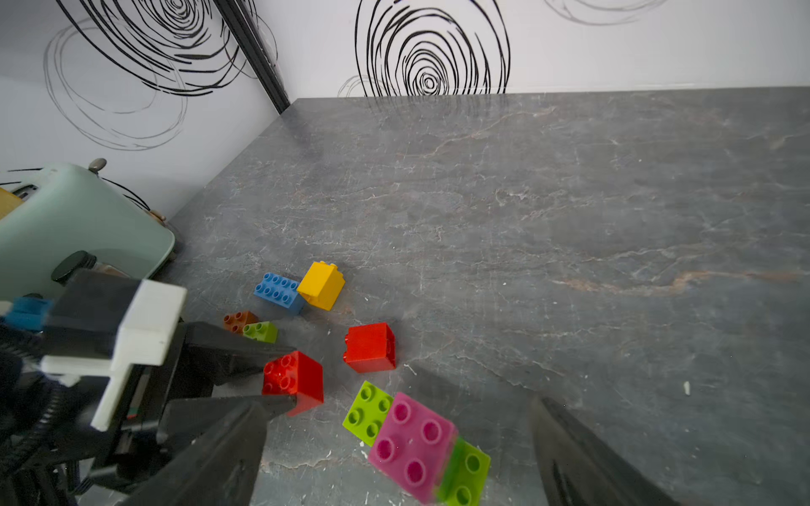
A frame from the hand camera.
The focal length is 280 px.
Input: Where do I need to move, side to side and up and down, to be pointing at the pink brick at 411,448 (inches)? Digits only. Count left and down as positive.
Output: 0, 2
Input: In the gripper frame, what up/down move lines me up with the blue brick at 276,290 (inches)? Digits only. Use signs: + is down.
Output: 4
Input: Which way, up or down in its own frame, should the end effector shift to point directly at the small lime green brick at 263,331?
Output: down
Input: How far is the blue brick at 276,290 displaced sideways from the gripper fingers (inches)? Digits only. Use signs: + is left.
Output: 6
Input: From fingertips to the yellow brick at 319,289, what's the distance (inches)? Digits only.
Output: 9
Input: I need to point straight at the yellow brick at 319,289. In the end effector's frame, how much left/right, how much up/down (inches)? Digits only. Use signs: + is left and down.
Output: 3, 3
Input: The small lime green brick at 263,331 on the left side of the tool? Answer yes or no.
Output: Yes
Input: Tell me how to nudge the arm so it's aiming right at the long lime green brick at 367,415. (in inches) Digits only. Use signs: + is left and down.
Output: 1, 4
